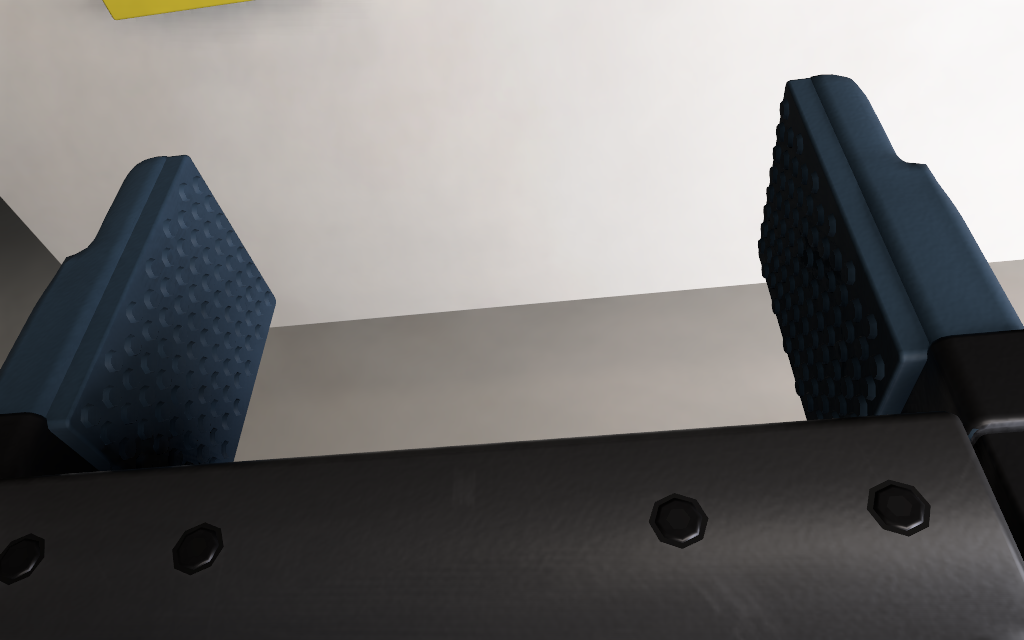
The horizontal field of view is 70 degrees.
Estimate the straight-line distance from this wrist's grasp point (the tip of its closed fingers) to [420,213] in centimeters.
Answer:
47.9

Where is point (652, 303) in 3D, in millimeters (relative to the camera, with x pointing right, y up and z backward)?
(197, 23, -1026)

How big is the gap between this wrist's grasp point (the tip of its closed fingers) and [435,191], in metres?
0.462

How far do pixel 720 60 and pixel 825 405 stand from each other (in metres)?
0.440

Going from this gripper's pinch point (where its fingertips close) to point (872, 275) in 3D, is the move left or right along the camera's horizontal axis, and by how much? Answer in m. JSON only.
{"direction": "right", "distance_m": 0.045}

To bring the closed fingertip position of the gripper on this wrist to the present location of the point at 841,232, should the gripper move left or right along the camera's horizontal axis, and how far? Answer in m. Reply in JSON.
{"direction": "right", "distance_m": 0.045}

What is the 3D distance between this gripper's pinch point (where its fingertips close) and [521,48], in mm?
389

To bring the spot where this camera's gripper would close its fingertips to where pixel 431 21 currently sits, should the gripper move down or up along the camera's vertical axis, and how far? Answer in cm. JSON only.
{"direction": "up", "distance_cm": 17.1}

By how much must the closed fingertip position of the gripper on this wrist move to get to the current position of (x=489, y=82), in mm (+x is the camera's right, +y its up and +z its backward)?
(-12, 143, -375)

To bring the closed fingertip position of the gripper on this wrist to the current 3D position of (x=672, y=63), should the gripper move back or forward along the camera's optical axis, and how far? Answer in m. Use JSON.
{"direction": "forward", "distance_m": 0.363}

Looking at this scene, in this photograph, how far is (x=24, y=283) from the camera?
1253 mm

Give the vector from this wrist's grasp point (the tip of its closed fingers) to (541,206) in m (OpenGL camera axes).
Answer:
(0.027, 0.071, -0.462)

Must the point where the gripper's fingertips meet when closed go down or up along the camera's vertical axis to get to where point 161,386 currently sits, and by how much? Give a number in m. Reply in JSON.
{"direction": "down", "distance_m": 0.030}

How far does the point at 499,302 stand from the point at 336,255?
15.4 centimetres

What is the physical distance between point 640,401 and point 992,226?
1.437ft

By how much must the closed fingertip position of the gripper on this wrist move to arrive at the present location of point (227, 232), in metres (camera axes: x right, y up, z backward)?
(-0.047, -0.005, -0.001)

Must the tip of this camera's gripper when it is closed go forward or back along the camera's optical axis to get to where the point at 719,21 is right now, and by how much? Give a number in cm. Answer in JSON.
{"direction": "forward", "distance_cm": 34.0}

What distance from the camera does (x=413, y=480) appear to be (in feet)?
0.224

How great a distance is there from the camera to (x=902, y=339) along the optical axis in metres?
0.078

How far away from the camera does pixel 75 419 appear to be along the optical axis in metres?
0.089
